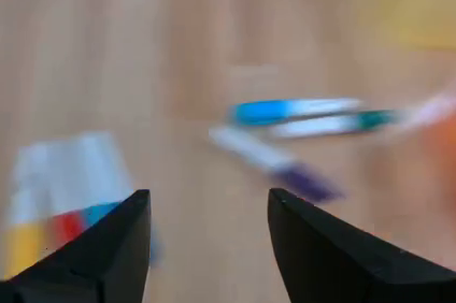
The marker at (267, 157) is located 5.0 inches from the end effector's fingertips.
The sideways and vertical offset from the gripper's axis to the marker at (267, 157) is 1.7 inches to the right and 1.1 inches down.
